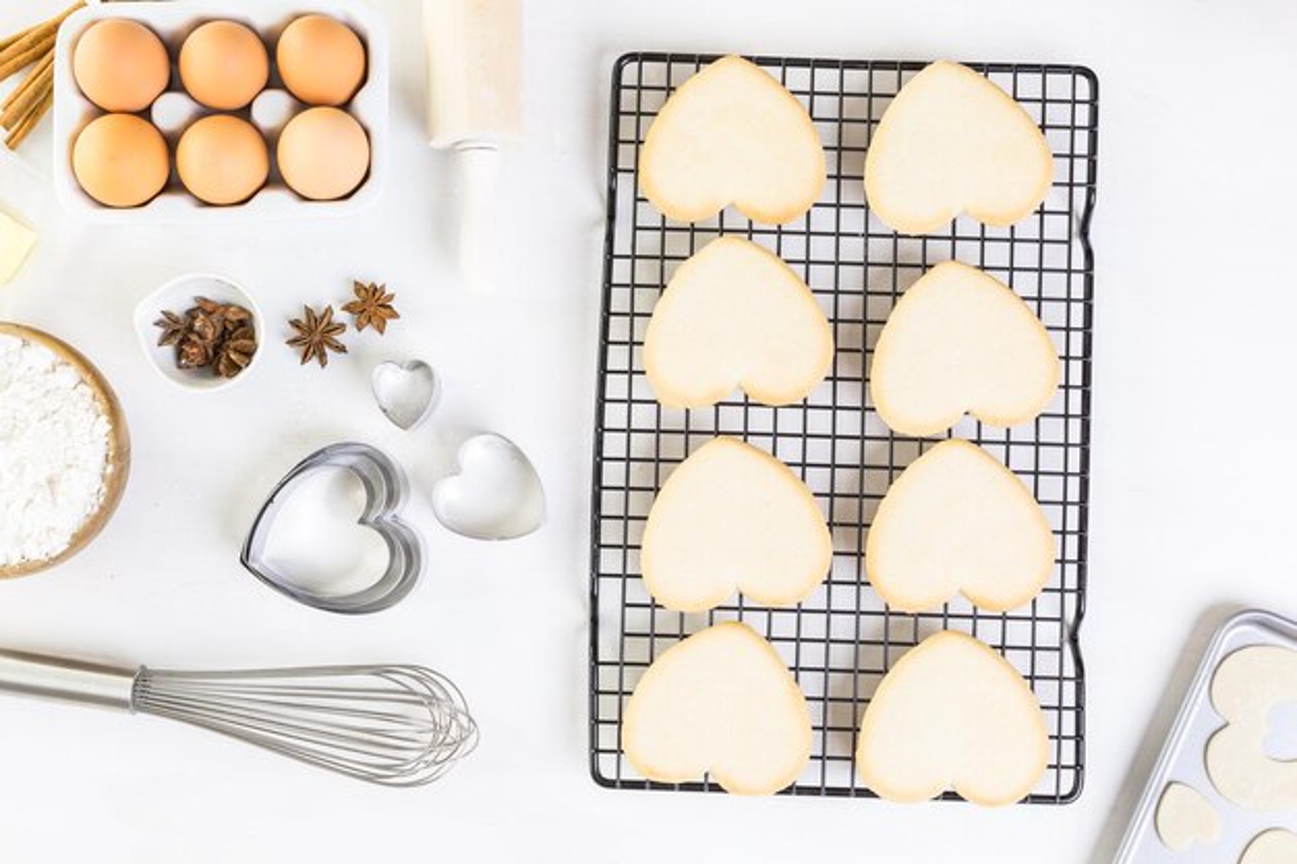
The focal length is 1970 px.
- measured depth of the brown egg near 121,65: 919 mm
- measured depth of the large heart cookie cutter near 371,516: 1005 mm
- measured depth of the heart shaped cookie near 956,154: 985 mm
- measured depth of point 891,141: 987 mm
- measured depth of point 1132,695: 1027 mm
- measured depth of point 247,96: 933 mm
